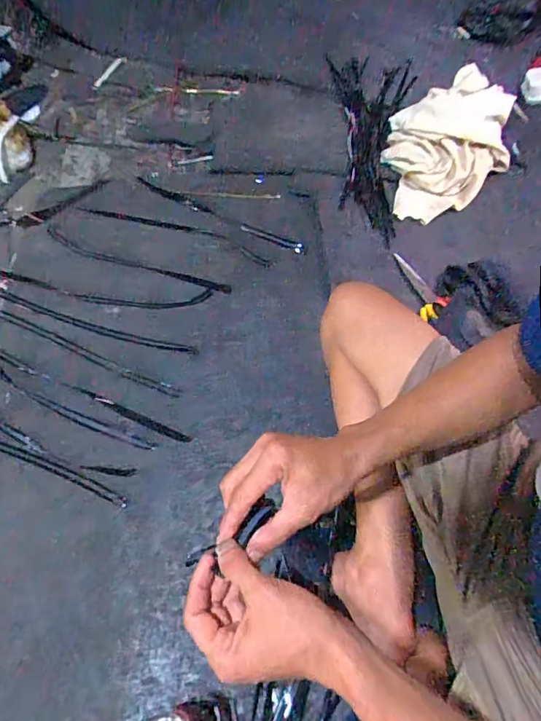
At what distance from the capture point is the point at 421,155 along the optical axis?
0.94 m

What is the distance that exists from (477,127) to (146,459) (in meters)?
0.89

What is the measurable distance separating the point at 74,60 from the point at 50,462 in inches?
52.62

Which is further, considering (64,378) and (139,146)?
(139,146)

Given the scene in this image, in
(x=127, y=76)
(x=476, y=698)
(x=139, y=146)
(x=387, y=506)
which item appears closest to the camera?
(x=476, y=698)

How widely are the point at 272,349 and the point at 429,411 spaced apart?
1.424 feet

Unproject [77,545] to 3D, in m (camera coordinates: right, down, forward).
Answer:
(-0.299, 0.286, 0.720)

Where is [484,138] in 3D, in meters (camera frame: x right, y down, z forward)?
(0.425, -0.441, 0.923)

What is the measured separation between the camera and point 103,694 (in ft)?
2.02

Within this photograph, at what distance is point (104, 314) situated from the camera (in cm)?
89.4

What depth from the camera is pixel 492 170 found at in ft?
3.04

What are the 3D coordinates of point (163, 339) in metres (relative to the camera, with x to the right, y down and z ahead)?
(-0.201, -0.039, 0.873)

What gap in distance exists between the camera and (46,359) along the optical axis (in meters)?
0.86

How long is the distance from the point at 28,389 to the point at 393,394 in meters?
0.64

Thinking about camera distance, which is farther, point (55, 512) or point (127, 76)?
point (127, 76)

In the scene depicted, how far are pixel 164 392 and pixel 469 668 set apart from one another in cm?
59.2

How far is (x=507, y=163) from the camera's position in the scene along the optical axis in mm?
932

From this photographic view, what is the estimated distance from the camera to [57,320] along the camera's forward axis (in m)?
0.90

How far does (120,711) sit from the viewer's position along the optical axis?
23.66 inches

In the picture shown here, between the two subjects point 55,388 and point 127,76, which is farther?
point 127,76

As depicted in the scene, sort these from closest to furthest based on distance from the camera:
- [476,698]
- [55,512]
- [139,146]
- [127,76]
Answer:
1. [476,698]
2. [55,512]
3. [139,146]
4. [127,76]

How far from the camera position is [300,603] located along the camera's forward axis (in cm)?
34.2

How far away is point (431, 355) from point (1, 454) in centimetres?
70.1
